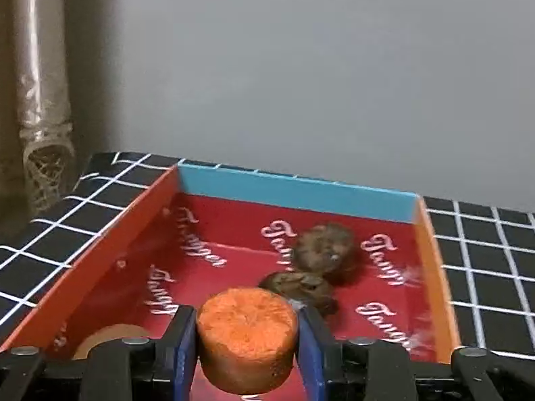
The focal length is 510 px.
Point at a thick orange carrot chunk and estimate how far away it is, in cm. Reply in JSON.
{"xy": [246, 336], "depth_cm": 12.7}
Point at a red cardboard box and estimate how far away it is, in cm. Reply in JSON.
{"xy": [436, 275], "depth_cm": 23.2}
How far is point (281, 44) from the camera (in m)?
0.49
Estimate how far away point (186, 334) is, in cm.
11.7
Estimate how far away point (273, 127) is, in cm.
52.0
